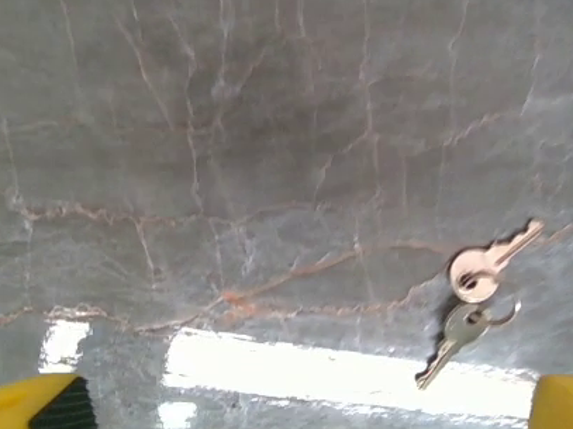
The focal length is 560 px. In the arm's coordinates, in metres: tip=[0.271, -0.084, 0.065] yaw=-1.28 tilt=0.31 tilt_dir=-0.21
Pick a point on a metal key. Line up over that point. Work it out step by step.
Metal key: at (475, 267)
Going straight down, the gripper lands at: (278, 289)
Gap right in the image ≈ 0.054 m
Gap up in the image ≈ 0.003 m
Image right, in the arm's axes = (cos(yaw), sin(yaw)) = (cos(-1.28), sin(-1.28)) = (0.287, -0.958)
Image up, in the arm's axes = (-sin(yaw), cos(yaw)) = (0.958, 0.287)
Move = gap right × image right + gap up × image up = 0.054 × (0.287, -0.958) + 0.003 × (0.958, 0.287) = (0.018, -0.051) m
New position = tip + move = (0.271, -0.084) + (0.018, -0.051) = (0.289, -0.135) m
Distance to move = √(0.018² + (-0.051)²) = 0.054 m
Lined up before moving (within 0.02 m)? 0.054 ≥ 0.02, so no
